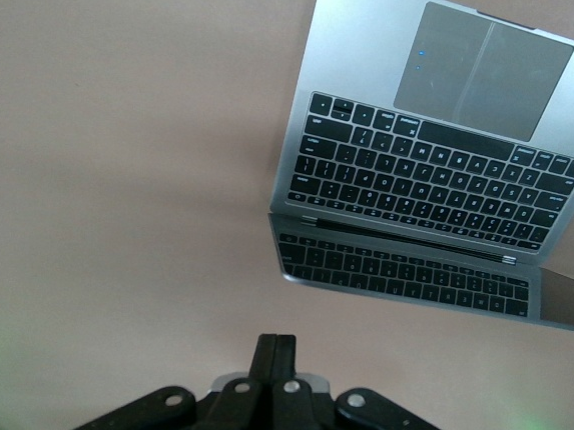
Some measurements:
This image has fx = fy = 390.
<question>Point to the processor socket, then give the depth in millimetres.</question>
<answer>No processor socket in view, so I can't say.</answer>
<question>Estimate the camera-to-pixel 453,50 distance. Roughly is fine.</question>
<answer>Approximately 310 millimetres.</answer>
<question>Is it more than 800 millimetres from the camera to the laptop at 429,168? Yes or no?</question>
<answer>No.</answer>
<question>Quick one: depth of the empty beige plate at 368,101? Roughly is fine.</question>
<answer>No empty beige plate in view, so I can't say.</answer>
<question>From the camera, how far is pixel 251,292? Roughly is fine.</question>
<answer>It's about 415 millimetres away.</answer>
